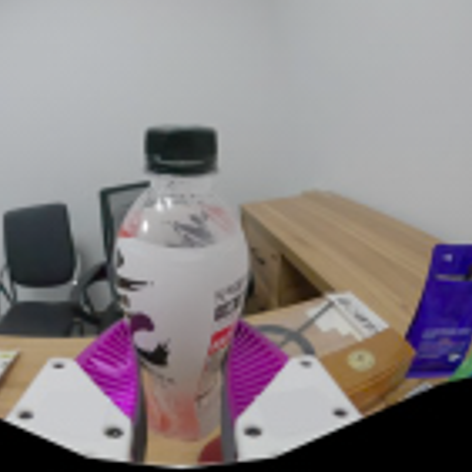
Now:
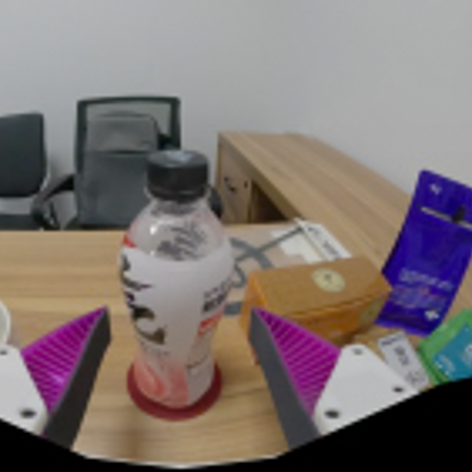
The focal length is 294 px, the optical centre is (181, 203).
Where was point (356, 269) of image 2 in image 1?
[384, 343]
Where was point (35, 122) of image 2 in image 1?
[58, 212]
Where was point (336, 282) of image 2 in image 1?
[367, 360]
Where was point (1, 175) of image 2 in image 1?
[31, 265]
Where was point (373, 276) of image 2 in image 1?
[398, 344]
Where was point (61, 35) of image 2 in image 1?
[73, 122]
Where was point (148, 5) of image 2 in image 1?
[153, 84]
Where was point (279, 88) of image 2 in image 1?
[290, 147]
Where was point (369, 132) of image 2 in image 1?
[383, 179]
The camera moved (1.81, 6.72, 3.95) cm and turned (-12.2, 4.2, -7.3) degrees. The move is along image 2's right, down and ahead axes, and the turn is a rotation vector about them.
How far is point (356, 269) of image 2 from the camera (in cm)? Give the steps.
Same point in image 1: (384, 343)
Lens distortion: too large to triangulate
Depth by eye: about 27.0 cm
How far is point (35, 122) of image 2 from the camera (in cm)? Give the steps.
Same point in image 1: (58, 212)
Lens distortion: too large to triangulate
Depth by eye: about 116.3 cm
